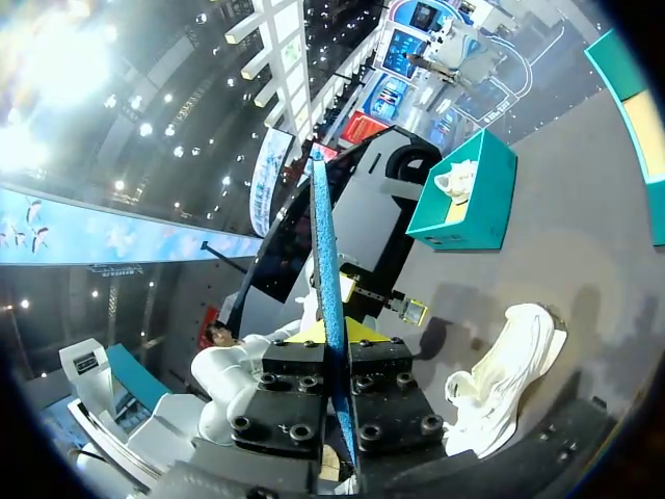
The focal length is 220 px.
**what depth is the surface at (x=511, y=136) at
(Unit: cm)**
Close to 204.5 centimeters.

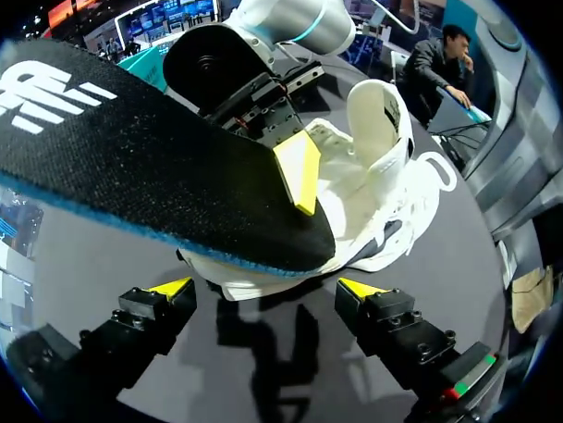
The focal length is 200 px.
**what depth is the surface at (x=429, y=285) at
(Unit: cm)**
Close to 18.0 centimeters.

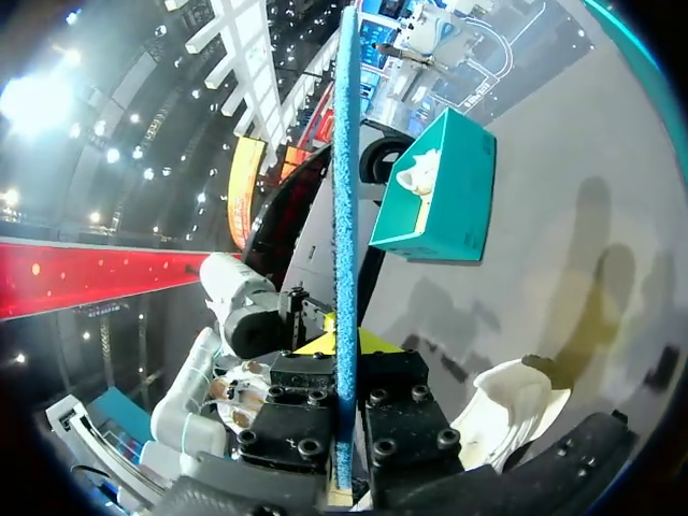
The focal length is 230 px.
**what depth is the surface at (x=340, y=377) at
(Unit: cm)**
Close to 6.8 centimeters.

